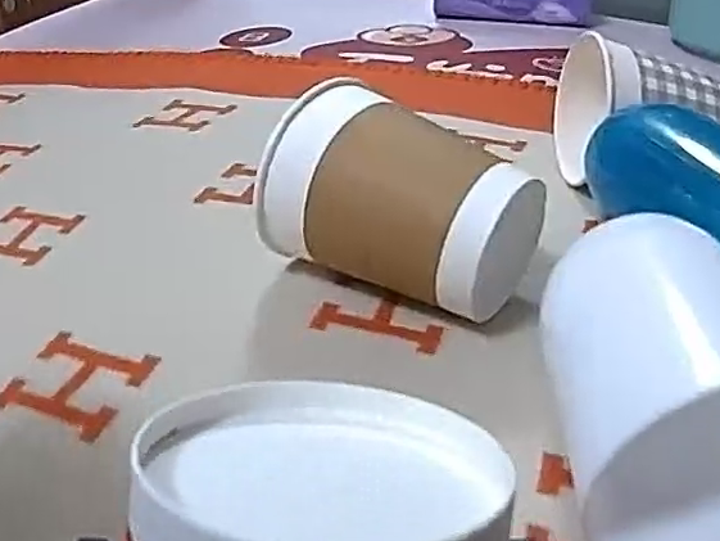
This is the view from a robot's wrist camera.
Before the grasp: does the brown-sleeved paper cup at (377, 194) fit within a 11cm grip aperture? Answer: Yes.
What's the camera depth reading for the brown-sleeved paper cup at (377, 194)? Answer: 25cm.
Depth estimate for the blue plastic cup at (656, 159), please. Answer: 27cm.
Along the viewing direction, how far away is the red paper cup at (320, 536)? Answer: 9cm.
